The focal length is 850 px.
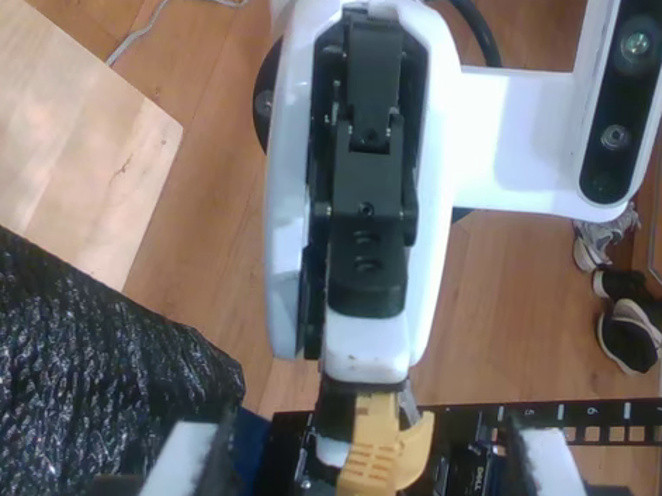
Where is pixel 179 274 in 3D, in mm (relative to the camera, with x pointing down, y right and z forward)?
(52, -297, 1697)

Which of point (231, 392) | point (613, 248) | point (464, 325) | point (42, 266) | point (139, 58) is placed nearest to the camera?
point (42, 266)

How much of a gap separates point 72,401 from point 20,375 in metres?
0.037

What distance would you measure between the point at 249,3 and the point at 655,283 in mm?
2000

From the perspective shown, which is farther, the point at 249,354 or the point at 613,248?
the point at 613,248

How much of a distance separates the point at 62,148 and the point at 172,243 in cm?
101.4

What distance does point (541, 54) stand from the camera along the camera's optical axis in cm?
292.7

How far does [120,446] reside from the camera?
545 mm

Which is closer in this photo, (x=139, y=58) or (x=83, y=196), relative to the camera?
(x=83, y=196)

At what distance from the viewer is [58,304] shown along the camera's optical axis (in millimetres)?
523

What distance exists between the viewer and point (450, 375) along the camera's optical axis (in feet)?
7.708

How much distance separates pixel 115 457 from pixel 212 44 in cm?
141.6

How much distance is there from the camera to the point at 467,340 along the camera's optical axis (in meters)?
2.435

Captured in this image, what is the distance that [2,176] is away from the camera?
2.123 feet

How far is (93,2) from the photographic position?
163.0cm

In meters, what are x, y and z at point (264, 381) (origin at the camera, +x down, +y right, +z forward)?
(0.284, -0.140, 1.827)

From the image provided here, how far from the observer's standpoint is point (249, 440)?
685 millimetres
